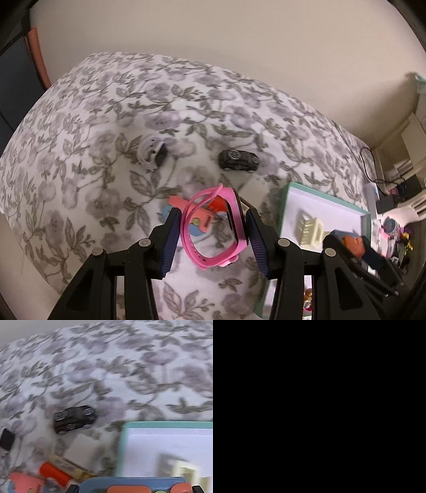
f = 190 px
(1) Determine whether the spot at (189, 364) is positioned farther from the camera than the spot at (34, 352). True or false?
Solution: False
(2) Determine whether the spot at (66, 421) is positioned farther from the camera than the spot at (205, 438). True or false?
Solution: True
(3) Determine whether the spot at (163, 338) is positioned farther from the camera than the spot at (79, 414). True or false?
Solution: True
